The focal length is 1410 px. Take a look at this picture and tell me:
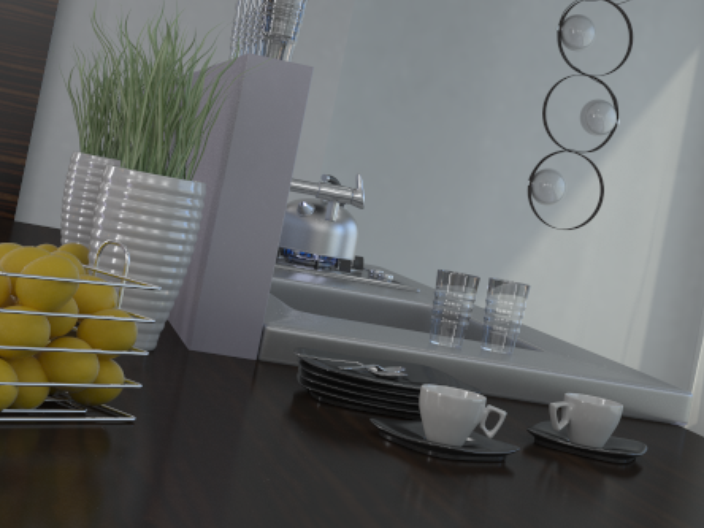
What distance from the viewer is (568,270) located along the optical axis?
6.77m

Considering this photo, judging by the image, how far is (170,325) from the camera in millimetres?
2354

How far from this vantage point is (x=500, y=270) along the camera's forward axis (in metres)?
6.69

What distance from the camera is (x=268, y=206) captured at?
6.93ft

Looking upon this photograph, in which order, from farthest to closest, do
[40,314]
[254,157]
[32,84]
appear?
[32,84] → [254,157] → [40,314]

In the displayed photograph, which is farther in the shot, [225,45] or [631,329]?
[631,329]

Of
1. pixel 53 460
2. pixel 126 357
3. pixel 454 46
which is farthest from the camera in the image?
pixel 454 46

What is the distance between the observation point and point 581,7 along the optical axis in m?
6.66

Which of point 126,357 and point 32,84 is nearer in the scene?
point 126,357

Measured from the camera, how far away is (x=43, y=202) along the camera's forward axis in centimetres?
537

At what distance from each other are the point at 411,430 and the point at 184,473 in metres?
0.45

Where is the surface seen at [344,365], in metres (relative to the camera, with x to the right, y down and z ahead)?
(-0.01, 0.14, 1.93)

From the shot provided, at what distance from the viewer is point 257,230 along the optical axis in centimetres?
211

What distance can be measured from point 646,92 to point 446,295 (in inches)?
188

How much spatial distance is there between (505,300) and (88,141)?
963 millimetres

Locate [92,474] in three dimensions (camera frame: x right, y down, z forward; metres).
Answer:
(-0.22, 0.18, 1.22)

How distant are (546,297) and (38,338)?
217 inches

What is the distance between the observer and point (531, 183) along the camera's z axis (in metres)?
5.98

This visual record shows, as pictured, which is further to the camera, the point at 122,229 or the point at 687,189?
the point at 687,189

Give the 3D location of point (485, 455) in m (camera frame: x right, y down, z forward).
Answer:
(0.15, 0.22, 1.62)

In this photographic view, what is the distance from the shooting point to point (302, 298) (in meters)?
3.17

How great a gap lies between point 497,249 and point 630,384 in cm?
443

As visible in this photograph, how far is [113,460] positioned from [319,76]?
4359mm
